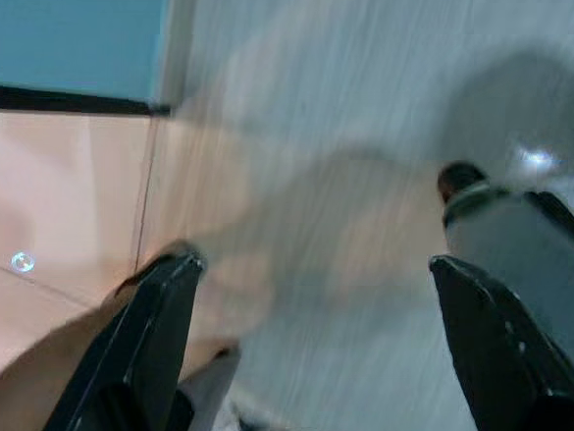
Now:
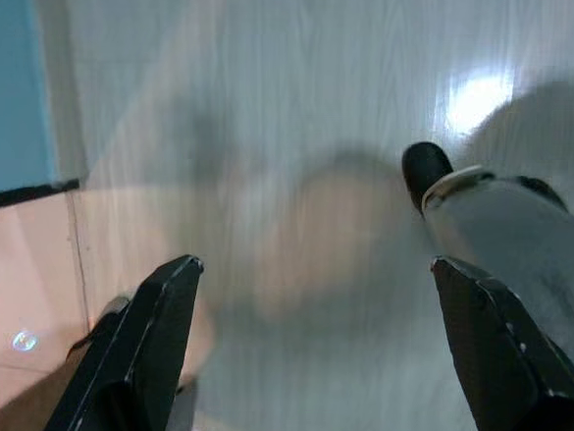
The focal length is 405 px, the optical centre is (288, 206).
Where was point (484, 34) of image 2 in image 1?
out of view
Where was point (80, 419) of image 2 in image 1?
on the gripper
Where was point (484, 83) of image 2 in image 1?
out of view
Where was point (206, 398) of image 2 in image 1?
[245, 366]
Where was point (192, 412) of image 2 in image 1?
[226, 378]
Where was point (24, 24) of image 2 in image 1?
out of view
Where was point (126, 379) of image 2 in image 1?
on the gripper
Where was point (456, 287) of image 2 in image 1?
on the gripper
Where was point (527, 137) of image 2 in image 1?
out of view
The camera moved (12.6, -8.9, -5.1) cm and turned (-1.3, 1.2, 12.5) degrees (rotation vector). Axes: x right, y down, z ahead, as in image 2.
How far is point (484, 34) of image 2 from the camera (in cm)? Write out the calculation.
In image 1: out of view, so can't triangulate
Estimated depth ≈ 52.7 cm
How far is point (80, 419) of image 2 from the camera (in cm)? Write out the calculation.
In image 1: it moves with the camera, so can't triangulate
Estimated depth ≈ 6.0 cm
